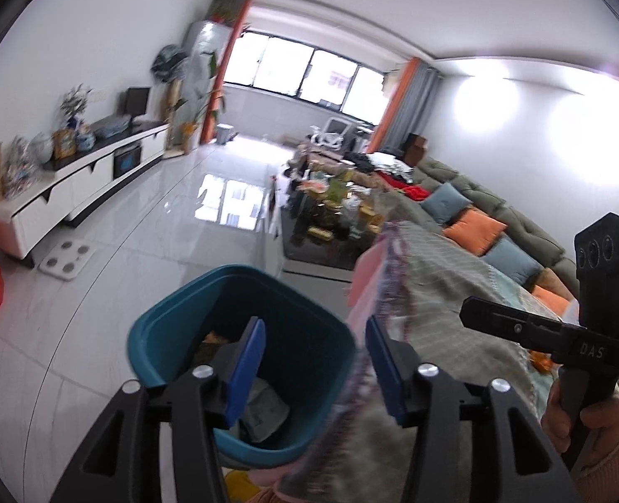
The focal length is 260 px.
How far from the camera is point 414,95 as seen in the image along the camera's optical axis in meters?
3.055

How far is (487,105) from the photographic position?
213.6 centimetres

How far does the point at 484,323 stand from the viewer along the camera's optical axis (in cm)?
12.4

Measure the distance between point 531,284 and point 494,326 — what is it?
177.9cm

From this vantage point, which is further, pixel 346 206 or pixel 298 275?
pixel 346 206

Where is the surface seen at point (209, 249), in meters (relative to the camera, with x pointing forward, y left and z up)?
(1.394, 0.576, 0.014)

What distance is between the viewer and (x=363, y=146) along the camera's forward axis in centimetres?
395.3

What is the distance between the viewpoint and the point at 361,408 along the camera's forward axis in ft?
0.447

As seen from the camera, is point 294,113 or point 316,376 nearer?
point 316,376

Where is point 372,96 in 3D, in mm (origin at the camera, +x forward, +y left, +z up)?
(4258, -1205, 3038)

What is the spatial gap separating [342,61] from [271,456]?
5.342 metres

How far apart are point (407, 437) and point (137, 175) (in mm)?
2425

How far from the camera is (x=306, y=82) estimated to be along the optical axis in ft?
13.417

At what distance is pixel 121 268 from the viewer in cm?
101.4

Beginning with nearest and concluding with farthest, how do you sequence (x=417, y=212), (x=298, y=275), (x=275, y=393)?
(x=275, y=393), (x=298, y=275), (x=417, y=212)

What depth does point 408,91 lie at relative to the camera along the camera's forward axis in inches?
119.05

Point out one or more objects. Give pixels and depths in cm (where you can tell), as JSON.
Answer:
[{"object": "teal trash bin", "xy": [163, 326], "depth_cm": 22.0}, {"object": "sofa", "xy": [522, 227], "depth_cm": 146.8}, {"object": "gold foil wrapper", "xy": [212, 338], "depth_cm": 31.7}, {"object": "glass coffee table", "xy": [329, 230]}, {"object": "pale paper cup", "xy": [266, 409], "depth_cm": 29.4}, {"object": "scale", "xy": [67, 261]}]

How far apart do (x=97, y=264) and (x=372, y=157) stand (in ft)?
9.681
